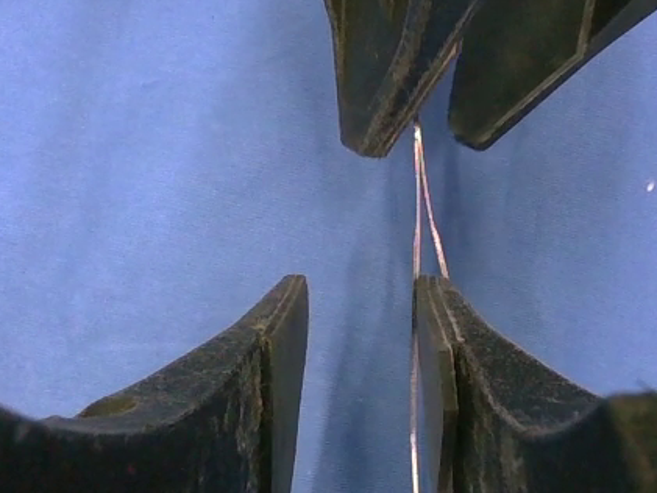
| further back: the spot at pixel (214, 33) or the spot at pixel (275, 456) | spot at pixel (214, 33) |
| estimated 3D distance, the spot at pixel (275, 456) to the spot at pixel (392, 465) (centimetres) | 9 |
| viewer distance to the spot at pixel (333, 395) (centimetres) | 19 |
| depth to the spot at pixel (242, 258) (centimetres) | 19 |
| the spot at pixel (468, 339) depth from viewpoint (centimetres) | 10 |
| distance from camera to the spot at pixel (312, 412) (centimetres) | 19 |
| the spot at pixel (392, 465) range from camera (centimetres) | 18 |
| Euclidean the spot at pixel (333, 395)–the spot at pixel (468, 339) (centimetres) | 9 |
